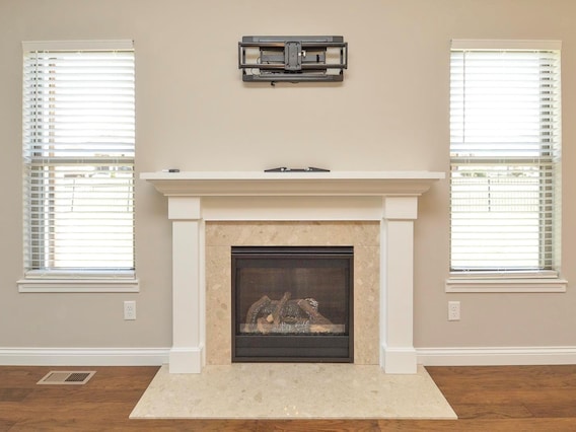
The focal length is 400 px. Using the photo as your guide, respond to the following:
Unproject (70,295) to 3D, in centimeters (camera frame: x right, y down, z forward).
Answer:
(-142, 52, 257)

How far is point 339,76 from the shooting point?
2.50 meters

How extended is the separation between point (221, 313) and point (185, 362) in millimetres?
357

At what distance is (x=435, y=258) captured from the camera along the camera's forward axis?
2578mm

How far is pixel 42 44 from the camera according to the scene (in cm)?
251

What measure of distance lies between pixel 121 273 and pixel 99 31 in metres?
1.56

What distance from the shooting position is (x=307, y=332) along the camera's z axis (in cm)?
257

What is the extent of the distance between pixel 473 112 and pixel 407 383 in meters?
1.75

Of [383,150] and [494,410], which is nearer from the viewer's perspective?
[494,410]

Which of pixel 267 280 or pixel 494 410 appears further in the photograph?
pixel 267 280

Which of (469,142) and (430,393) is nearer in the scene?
(430,393)

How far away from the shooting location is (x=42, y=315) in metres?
2.58

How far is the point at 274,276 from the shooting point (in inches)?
101

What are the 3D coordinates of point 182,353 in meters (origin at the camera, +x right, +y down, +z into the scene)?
(-0.65, 0.84, 2.41)

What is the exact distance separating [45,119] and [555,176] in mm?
3354

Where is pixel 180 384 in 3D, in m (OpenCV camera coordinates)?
(-0.62, 0.98, 2.28)

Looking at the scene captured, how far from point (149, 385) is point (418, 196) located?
1.96 m

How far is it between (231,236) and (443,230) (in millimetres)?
1371

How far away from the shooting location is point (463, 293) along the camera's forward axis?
259 cm

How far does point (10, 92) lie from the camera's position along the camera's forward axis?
252 centimetres

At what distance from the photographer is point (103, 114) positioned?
8.41ft
